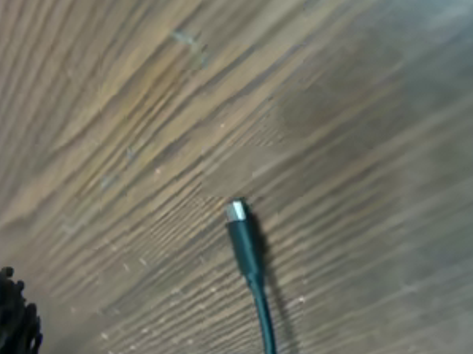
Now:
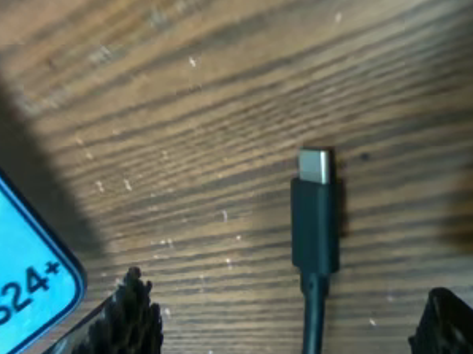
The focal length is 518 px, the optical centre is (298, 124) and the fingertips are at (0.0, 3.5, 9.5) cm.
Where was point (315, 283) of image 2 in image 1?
[252, 279]
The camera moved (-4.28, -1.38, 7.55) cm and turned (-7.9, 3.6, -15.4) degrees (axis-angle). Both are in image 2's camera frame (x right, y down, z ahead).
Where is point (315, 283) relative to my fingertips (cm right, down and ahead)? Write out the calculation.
Match in image 1: (252, 279)
Lens distortion: small
Without the rotation = (252, 279) rotated by (7.9, -3.6, 15.4) degrees = (192, 184)
Shift in x = 192 − 315 = -123 px
Pixels from centre = 192 − 298 = -106 px
Depth = (focal length × move right − pixels from centre × move ahead) / shift = (518 × (-4.28) − (-106) × 7.55) / (-123) = (-2217.04 − (-800.3)) / (-123) = -1416.74 / (-123) = 11.5 cm
Right of the camera = (x − centre x) × depth / focal length = (315 − 298) × 11.5 / 518 = 0.4 cm
Down from the camera = (y − centre y) × depth / focal length = (283 − 124) × 11.5 / 518 = 3.5 cm
From the fingertips = (right, down, depth) − fingertips = (0.4, 3.5, 11.5) − (0.0, 3.5, 9.5) = (0.4, 0.0, 2.0) cm
If I closed now, would that point be between the fingertips? no
